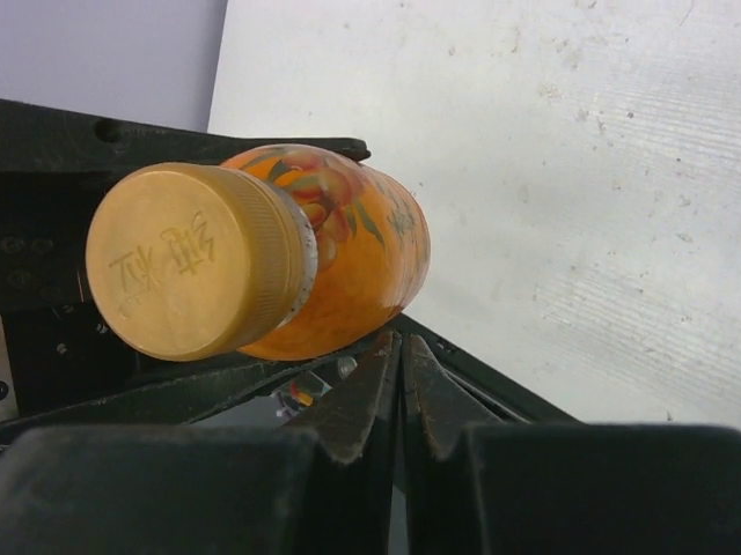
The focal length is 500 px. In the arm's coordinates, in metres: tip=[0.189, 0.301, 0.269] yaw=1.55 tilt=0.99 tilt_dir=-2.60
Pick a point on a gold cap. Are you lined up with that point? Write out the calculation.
Gold cap: at (196, 268)
Going straight down, the gripper lands at: (639, 275)
Error right in the image ~ 0.004 m
Error up in the image ~ 0.025 m
Image right, in the arm's axes = (cos(yaw), sin(yaw)) = (cos(1.55), sin(1.55)) = (0.021, 1.000)
Image up, in the arm's axes = (-sin(yaw), cos(yaw)) = (-1.000, 0.021)
Move = error right * image right + error up * image up = 0.004 * (0.021, 1.000) + 0.025 * (-1.000, 0.021) = (-0.025, 0.005) m
New position = tip + move = (0.189, 0.301) + (-0.025, 0.005) = (0.164, 0.306) m
Distance to move = sqrt((-0.025)**2 + 0.005**2) = 0.025 m
Lined up (within 0.02 m)? 0.025 >= 0.02, so no
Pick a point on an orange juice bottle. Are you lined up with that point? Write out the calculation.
Orange juice bottle: at (257, 254)
Going straight down, the gripper lands at: (639, 275)
Error right in the image ~ 0.014 m, ignoring height (the point only appears left of the landing spot because of the viewpoint)
Error up in the image ~ 0.027 m
Image right, in the arm's axes = (cos(yaw), sin(yaw)) = (cos(1.55), sin(1.55)) = (0.021, 1.000)
Image up, in the arm's axes = (-sin(yaw), cos(yaw)) = (-1.000, 0.021)
Move = error right * image right + error up * image up = 0.014 * (0.021, 1.000) + 0.027 * (-1.000, 0.021) = (-0.027, 0.015) m
New position = tip + move = (0.189, 0.301) + (-0.027, 0.015) = (0.162, 0.316) m
Distance to move = sqrt((-0.027)**2 + 0.015**2) = 0.031 m
Lined up (within 0.02 m)? 0.031 >= 0.02, so no
